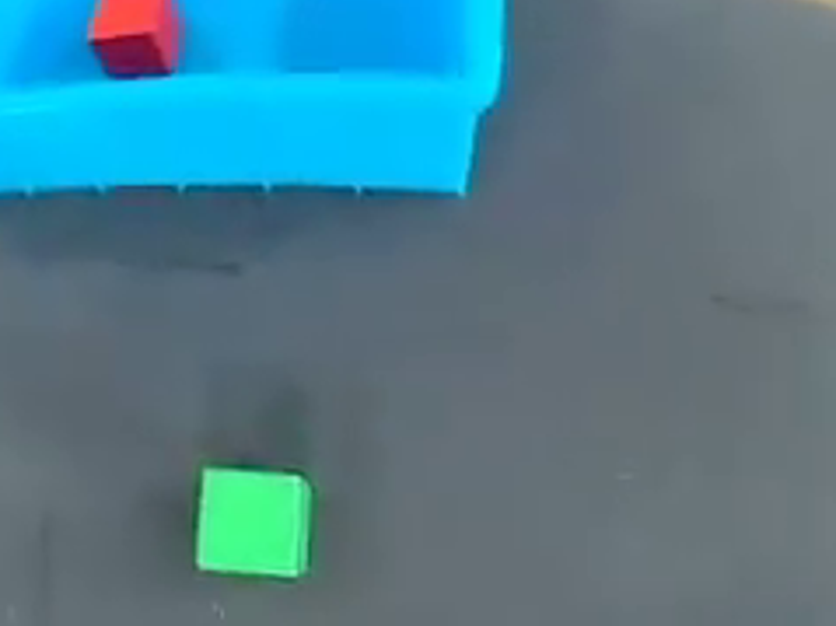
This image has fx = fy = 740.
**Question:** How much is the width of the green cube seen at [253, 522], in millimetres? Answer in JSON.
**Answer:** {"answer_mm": 34}

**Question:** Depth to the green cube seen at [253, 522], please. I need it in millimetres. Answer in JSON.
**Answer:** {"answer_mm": 206}

